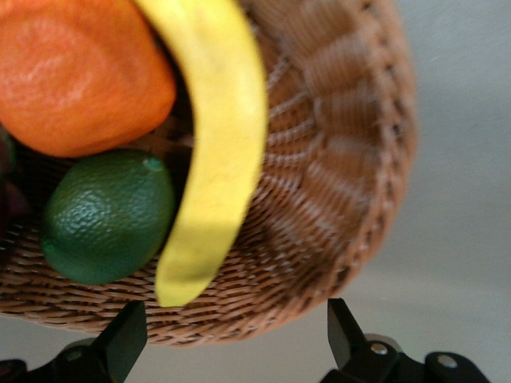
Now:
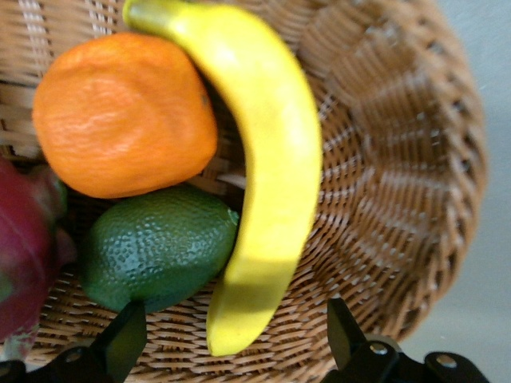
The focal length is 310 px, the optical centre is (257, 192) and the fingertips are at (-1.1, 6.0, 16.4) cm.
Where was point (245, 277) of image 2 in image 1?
[188, 233]
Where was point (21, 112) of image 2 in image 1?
out of view
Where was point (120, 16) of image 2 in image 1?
out of view
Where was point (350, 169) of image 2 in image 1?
[301, 133]
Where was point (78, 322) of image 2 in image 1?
[27, 273]
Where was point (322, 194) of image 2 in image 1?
[273, 157]
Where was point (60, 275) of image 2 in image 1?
[9, 227]
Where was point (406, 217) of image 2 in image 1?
[346, 181]
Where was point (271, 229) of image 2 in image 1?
[214, 186]
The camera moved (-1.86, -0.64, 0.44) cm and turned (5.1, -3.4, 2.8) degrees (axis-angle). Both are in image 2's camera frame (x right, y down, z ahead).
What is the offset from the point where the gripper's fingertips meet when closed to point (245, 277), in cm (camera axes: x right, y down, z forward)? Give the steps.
Same point in image 1: (188, 233)
Lens distortion: small
With the camera's turn undone = (188, 233) rotated by (-5.1, 3.4, -2.8) degrees = (209, 264)
Shift in x = 209 - 245 = -36 px
Pixels from centre = 209 - 257 = -48 px
Depth = (focal length × move right - pixels from centre × move ahead) / shift = (310 × (-1.86) - (-48) × 0.44) / (-36) = (-576.6 - (-21.12)) / (-36) = -555.48 / (-36) = 15.4 cm
Right of the camera = (x - centre x) × depth / focal length = (245 - 257) × 15.4 / 310 = -0.6 cm
Down from the camera = (y - centre y) × depth / focal length = (277 - 192) × 15.4 / 310 = 4.2 cm
Offset = (right, down, depth) - fingertips = (-0.6, 4.2, 15.4) - (-1.1, 6.0, 16.4) = (0.5, -1.8, -1.0) cm
Would closing now pinch that exact spot? no
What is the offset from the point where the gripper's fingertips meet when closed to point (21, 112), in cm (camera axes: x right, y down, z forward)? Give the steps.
Same point in image 1: out of view, so can't triangulate
Estimated depth ≈ 16.4 cm
Right of the camera = (x - centre x) × depth / focal length = (21 - 257) × 16.4 / 310 = -12.5 cm
Down from the camera = (y - centre y) × depth / focal length = (112 - 192) × 16.4 / 310 = -4.2 cm
Offset = (right, down, depth) - fingertips = (-12.5, -4.2, 16.4) - (-1.1, 6.0, 16.4) = (-11.4, -10.2, 0.0) cm
Would closing now pinch that exact spot? no
